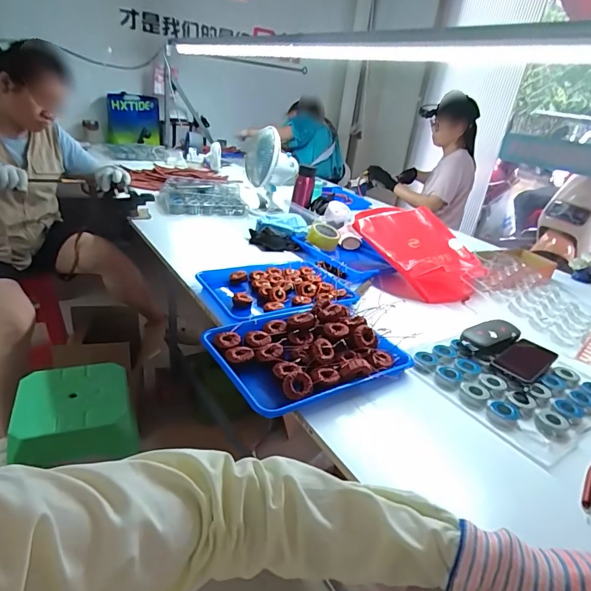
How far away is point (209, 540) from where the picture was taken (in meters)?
0.30

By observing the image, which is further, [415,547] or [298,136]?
[298,136]

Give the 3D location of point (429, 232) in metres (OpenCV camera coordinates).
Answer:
(0.395, -0.186, 1.241)

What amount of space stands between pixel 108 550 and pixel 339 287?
828 millimetres

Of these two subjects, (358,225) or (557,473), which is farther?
(358,225)

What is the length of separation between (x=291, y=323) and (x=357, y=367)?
0.17 metres

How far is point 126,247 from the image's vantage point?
1.55 meters

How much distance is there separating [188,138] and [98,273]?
4.082ft

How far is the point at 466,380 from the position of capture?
2.508ft

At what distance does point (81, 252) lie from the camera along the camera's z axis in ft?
4.95

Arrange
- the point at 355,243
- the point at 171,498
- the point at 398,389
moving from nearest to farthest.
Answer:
the point at 171,498 → the point at 398,389 → the point at 355,243

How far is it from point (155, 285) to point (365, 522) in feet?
4.80

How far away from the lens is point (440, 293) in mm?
1072

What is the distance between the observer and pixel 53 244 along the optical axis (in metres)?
1.50

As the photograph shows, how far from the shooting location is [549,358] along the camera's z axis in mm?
846

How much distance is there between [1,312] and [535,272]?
169.9 cm

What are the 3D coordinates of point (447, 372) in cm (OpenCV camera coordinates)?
(27.9, 14.2, 77.3)

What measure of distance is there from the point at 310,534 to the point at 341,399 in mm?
383

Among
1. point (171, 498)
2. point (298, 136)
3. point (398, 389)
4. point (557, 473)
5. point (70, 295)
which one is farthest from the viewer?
point (298, 136)

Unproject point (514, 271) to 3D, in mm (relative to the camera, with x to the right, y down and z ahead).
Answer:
(587, -64, 1131)

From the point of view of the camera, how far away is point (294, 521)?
31.9 cm

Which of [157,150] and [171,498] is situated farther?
[157,150]

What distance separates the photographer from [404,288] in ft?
3.93
